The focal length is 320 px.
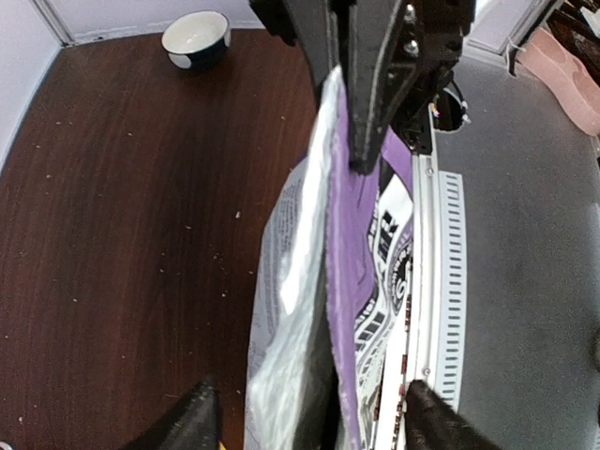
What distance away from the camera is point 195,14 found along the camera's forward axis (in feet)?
1.393

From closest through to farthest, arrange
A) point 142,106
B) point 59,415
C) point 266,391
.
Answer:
point 266,391
point 59,415
point 142,106

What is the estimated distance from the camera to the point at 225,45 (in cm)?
43.0

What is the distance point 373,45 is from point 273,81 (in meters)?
0.423

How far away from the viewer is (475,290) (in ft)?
1.265

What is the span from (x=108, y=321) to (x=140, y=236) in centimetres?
12.5

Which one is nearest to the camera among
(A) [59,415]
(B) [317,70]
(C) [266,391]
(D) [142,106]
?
(C) [266,391]

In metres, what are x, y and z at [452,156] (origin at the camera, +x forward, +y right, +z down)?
(0.436, 0.219, -0.119)

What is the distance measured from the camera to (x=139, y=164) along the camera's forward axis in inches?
16.36

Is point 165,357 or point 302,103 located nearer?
point 165,357

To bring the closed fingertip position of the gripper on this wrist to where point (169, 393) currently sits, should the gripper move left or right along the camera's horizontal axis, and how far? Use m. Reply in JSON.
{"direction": "left", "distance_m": 0.177}

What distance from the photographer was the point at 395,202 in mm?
163

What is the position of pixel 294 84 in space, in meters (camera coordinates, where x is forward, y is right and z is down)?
(0.461, -0.021, -0.236)

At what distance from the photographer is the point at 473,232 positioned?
406mm

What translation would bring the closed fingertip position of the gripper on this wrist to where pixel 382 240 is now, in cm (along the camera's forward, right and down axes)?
(5.9, 3.6, -5.0)

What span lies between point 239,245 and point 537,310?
0.443 meters

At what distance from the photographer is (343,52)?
0.101m

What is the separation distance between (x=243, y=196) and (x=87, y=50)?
52.5cm

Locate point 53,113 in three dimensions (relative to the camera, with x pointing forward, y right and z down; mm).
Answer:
(440, -489, -231)

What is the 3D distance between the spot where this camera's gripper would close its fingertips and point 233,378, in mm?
298

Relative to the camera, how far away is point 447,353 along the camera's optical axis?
0.363 m

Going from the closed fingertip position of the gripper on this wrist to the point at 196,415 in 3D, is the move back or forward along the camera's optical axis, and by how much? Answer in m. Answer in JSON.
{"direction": "back", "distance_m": 0.019}

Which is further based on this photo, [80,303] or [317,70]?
[80,303]

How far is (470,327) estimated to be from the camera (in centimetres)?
37.2

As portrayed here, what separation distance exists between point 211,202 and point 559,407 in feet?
2.030

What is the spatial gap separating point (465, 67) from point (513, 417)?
60.3 centimetres

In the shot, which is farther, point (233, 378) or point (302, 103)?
point (302, 103)
